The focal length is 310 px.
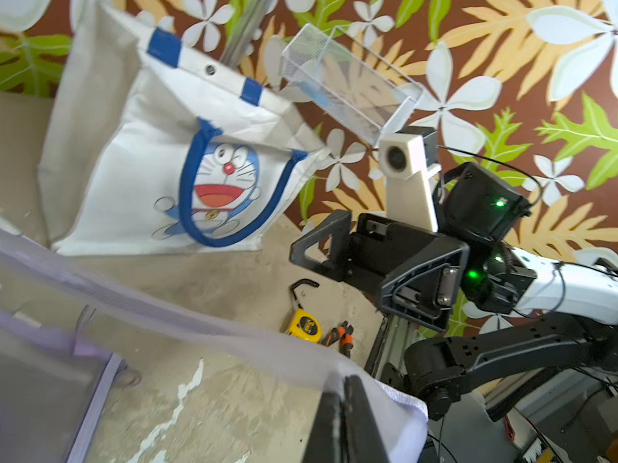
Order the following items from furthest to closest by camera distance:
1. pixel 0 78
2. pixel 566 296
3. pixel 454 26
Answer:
pixel 454 26 → pixel 0 78 → pixel 566 296

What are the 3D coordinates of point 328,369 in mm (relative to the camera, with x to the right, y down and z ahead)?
(7, 40, 100)

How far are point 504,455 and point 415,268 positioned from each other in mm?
673

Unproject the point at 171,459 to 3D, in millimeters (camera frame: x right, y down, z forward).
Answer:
(-127, 201, 320)

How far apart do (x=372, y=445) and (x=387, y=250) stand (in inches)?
8.72

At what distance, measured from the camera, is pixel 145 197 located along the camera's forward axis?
0.41m

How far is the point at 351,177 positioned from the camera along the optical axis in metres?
0.77

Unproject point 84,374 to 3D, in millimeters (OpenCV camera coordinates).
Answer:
(-210, 127, 329)

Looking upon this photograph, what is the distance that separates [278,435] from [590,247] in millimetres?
662

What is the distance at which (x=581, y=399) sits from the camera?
695 millimetres

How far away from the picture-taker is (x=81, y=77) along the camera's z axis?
390 millimetres

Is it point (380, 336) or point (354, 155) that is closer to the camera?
point (380, 336)

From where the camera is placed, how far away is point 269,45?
0.80 metres

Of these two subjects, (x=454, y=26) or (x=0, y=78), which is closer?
(x=0, y=78)

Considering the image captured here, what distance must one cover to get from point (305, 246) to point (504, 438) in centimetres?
72.8

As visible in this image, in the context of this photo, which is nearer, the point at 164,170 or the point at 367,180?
the point at 164,170

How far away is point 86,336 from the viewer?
0.35 meters

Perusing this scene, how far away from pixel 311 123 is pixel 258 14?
28.2 cm

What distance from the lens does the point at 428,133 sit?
0.24m

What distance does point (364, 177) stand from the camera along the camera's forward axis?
759 mm

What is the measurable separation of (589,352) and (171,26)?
92.0 centimetres

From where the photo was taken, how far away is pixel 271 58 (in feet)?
2.64

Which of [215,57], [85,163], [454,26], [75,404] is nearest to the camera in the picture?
[75,404]
